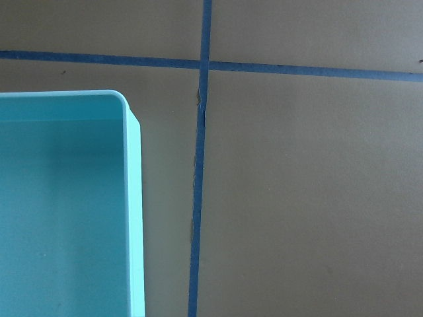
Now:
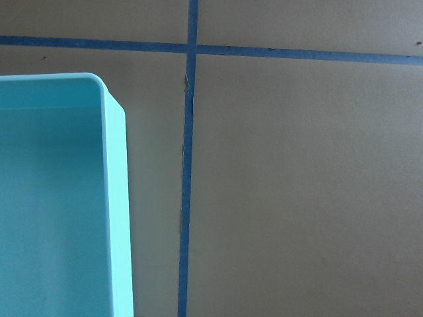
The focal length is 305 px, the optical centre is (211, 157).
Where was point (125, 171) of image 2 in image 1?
[139, 181]
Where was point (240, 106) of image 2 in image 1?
[250, 120]
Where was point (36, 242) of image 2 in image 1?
[52, 249]
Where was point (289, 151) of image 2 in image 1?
[297, 163]
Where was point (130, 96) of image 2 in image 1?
[145, 110]
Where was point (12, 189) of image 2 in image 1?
[31, 197]
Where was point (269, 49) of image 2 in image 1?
[278, 65]
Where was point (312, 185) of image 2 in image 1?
[319, 197]
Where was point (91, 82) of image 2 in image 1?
[114, 98]
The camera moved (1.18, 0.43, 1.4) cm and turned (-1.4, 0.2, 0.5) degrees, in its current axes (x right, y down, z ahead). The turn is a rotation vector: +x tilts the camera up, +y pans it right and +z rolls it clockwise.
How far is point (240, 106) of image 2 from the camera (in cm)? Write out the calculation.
In image 1: (250, 120)
Lens distortion: small
Corrected for the turn = (250, 120) rotated by (1.4, -0.2, -0.5) degrees = (249, 112)
Disparity in x = 249 - 240 = 9 px, too small to triangulate
Estimated depth ≈ 35.1 cm
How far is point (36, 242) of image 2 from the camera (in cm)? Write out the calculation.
In image 1: (52, 249)
Lens distortion: small
Corrected for the turn = (52, 249) rotated by (1.4, -0.2, -0.5) degrees = (53, 242)
Disparity in x = 53 - 36 = 17 px
Pixels from centre = 53 - 211 = -158 px
Depth = (focal length × move right - pixels from centre × move ahead) / disparity = (305 × 1.18 - (-158) × 1.4) / 17 = (359.9 - (-221.2)) / 17 = 581.1 / 17 = 34.2 cm
